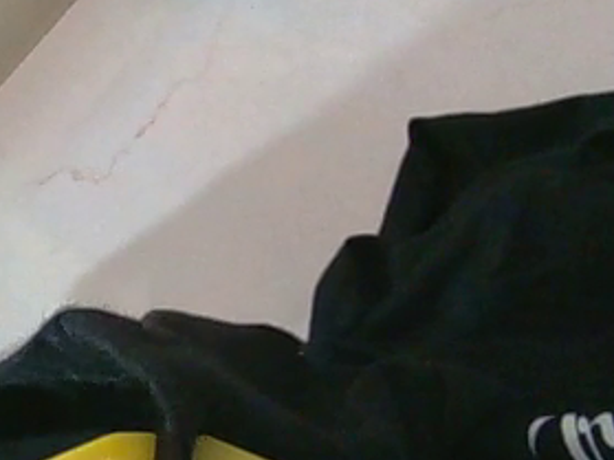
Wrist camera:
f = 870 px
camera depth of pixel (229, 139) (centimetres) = 50.3
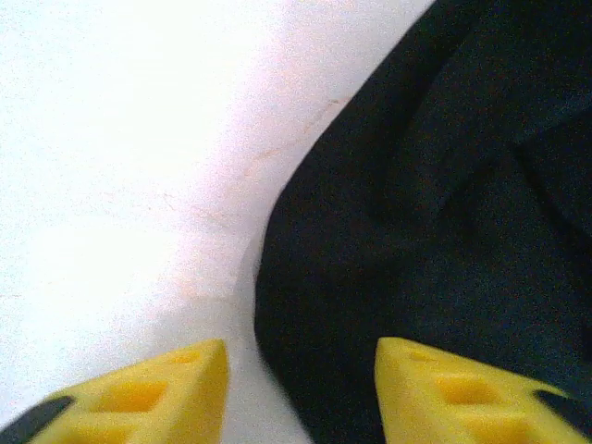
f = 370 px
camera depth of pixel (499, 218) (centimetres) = 17.0
